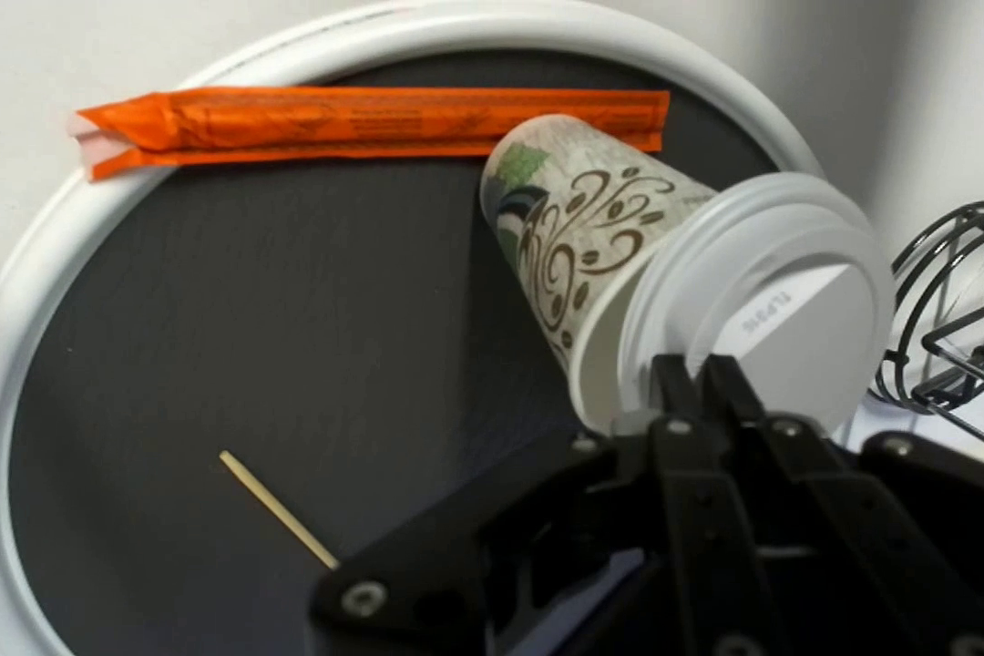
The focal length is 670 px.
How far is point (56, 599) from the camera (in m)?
0.285
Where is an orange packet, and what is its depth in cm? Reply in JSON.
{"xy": [199, 126], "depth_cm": 21.6}
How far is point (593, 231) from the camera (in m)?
0.196
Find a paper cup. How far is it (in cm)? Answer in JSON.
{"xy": [588, 203], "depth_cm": 20.6}
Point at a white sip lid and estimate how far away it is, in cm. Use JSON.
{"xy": [766, 283], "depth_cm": 16.6}
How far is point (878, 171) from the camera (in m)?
0.392
